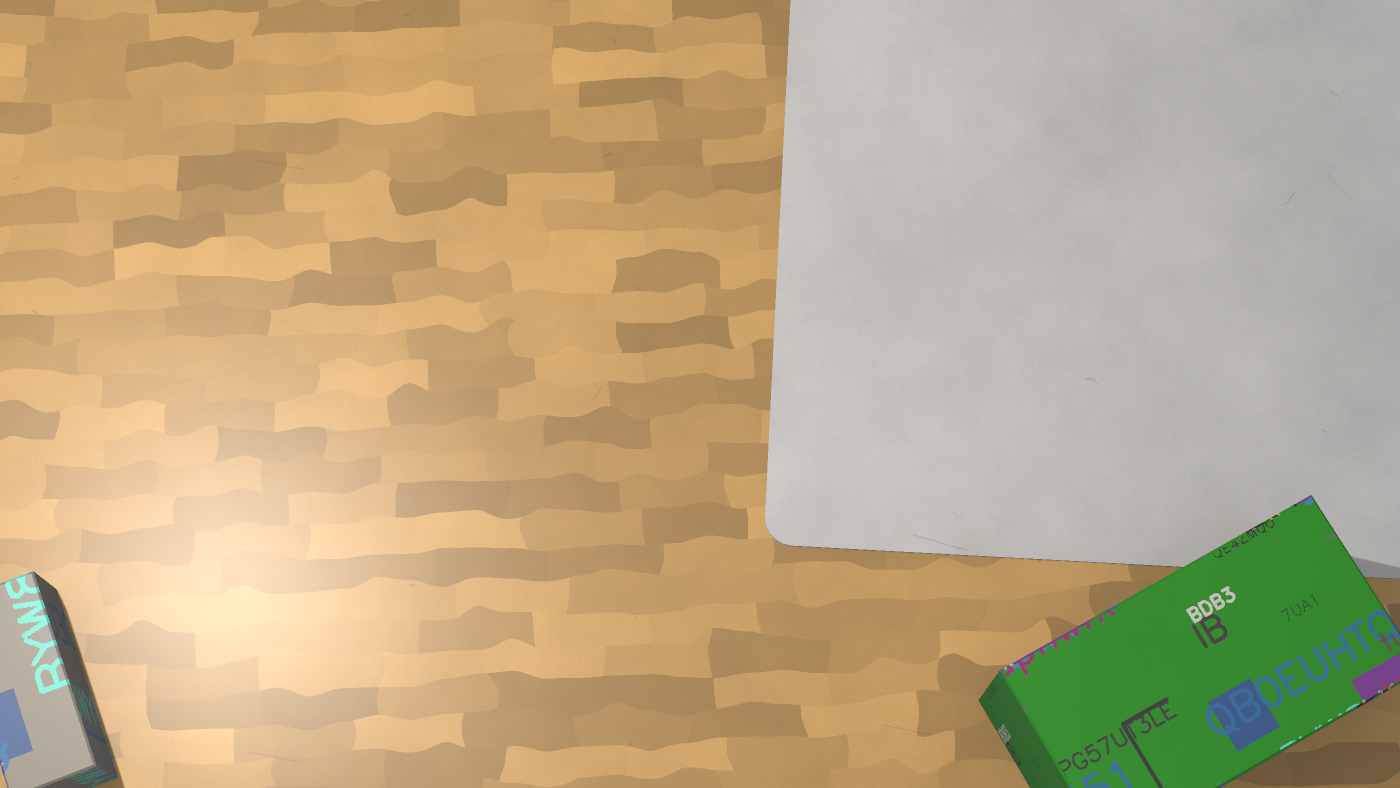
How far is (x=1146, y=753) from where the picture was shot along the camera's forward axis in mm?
814

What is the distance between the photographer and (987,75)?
0.95 meters

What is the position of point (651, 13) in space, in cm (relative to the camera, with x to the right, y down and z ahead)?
(-1.9, -15.0, 96.2)

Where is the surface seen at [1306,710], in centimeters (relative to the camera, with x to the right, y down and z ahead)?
(20.3, 10.6, 81.8)

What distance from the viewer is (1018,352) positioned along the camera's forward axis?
0.92m

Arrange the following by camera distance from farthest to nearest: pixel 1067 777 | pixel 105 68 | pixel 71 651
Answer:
1. pixel 105 68
2. pixel 71 651
3. pixel 1067 777

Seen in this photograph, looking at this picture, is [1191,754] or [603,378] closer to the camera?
[1191,754]

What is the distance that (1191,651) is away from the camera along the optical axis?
2.702 feet

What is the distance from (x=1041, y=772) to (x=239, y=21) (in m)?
0.42

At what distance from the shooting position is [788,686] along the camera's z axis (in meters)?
0.89

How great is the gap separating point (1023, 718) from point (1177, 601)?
0.07 meters

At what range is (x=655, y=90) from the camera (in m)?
0.95

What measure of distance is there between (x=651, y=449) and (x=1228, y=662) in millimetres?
227

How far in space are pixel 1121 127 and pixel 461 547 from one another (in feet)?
0.99

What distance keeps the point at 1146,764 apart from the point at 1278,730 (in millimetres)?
46

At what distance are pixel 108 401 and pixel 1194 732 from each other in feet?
1.36

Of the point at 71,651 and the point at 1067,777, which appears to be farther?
the point at 71,651

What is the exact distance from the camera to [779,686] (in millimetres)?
888

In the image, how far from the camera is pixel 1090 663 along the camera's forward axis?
2.698 ft

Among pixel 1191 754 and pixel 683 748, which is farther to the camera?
pixel 683 748

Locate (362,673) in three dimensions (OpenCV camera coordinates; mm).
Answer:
(-123, 102, 889)

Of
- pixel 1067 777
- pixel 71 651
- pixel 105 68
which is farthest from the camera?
pixel 105 68

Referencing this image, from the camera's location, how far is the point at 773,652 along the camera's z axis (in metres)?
0.89
